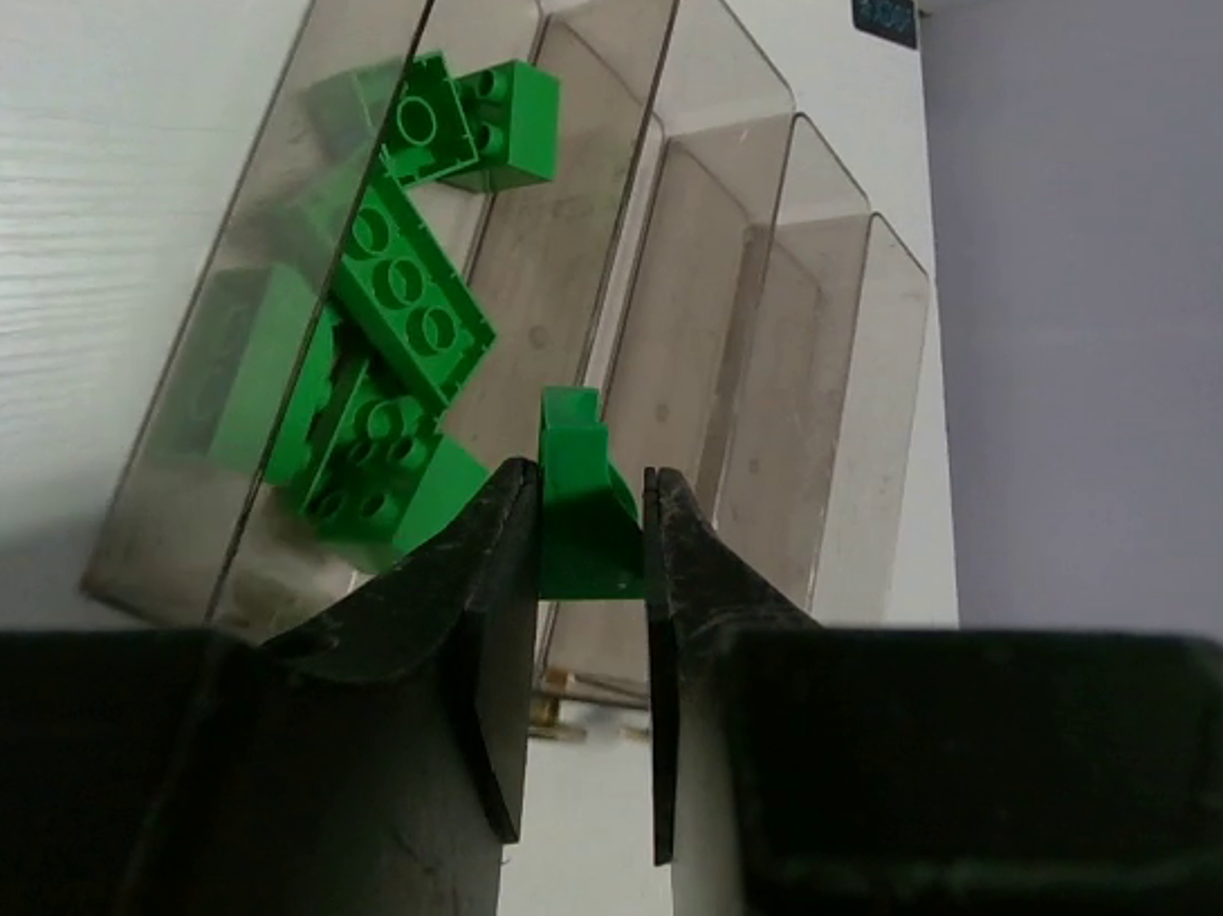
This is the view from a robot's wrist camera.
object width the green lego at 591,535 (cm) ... 1.4
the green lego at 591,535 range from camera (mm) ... 142
